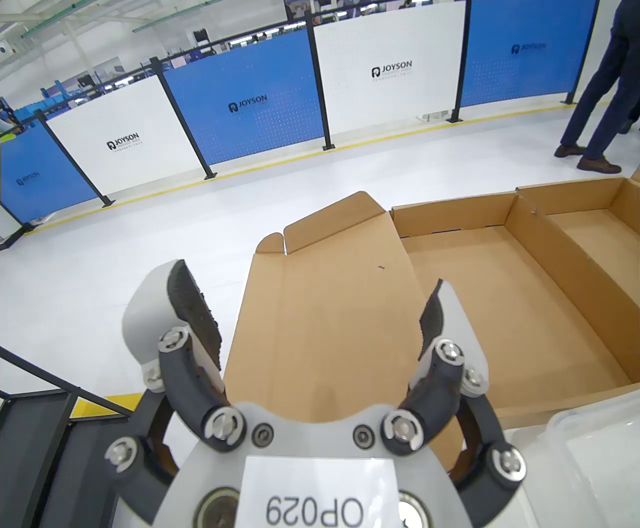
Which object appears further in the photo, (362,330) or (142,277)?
(142,277)

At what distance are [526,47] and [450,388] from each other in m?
3.571

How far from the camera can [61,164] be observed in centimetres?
207.5

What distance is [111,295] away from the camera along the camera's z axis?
1.463m

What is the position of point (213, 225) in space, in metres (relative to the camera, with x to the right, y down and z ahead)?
(-0.736, -0.330, 1.791)

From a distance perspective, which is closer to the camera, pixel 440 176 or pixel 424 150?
pixel 440 176

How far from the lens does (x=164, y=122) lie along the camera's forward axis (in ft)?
6.522

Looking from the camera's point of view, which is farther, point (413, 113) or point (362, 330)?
point (413, 113)

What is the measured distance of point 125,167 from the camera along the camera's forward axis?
2.185 m

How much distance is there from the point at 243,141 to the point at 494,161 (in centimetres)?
213.6

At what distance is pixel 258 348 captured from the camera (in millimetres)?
317

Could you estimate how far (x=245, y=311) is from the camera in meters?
0.371

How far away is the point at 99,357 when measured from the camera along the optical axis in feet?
3.856

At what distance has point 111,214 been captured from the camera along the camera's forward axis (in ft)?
7.488

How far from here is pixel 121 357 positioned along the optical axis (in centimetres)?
115.5

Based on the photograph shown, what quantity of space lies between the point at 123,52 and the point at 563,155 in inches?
224.29

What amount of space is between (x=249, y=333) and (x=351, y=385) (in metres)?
0.165

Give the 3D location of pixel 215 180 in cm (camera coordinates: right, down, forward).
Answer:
(-94.4, -88.1, 234.4)

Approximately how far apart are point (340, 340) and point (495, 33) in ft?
10.747

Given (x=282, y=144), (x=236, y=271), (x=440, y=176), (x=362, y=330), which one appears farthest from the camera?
(x=282, y=144)

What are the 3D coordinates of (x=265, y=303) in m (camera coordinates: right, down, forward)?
(-0.070, 0.054, 0.370)

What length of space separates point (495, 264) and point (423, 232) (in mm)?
130

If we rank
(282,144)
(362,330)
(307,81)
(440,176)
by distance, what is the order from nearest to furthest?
(362,330) < (440,176) < (307,81) < (282,144)
